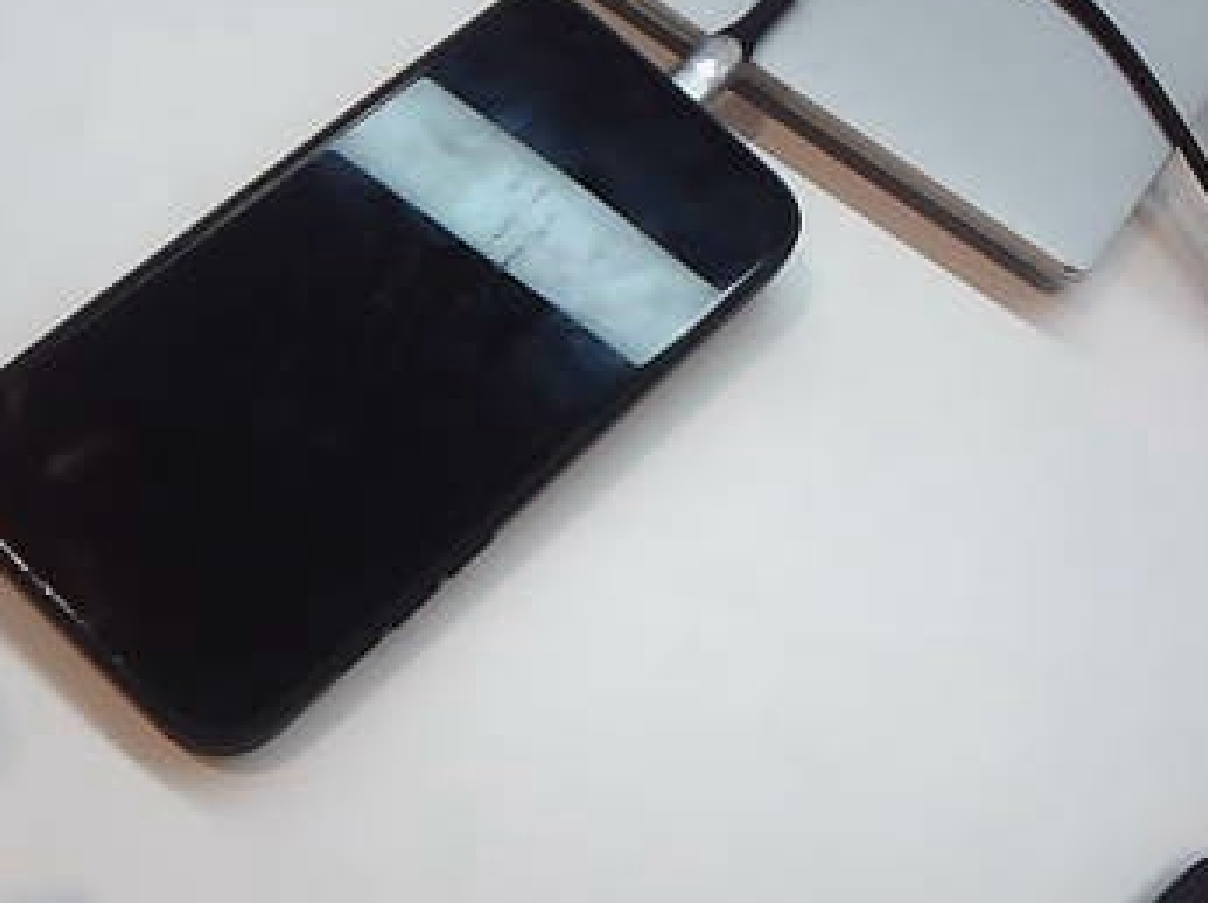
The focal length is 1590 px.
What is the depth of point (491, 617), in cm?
29.3
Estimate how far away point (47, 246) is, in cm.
31.1
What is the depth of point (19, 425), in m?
0.282
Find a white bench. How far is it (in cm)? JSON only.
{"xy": [814, 782], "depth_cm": 28.9}
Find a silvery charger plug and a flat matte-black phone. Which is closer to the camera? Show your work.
Silvery charger plug: at (716, 71), depth ≈ 33.4 cm
Flat matte-black phone: at (362, 358), depth ≈ 29.6 cm
Comparison: 29.6 < 33.4
Closer to the camera: flat matte-black phone
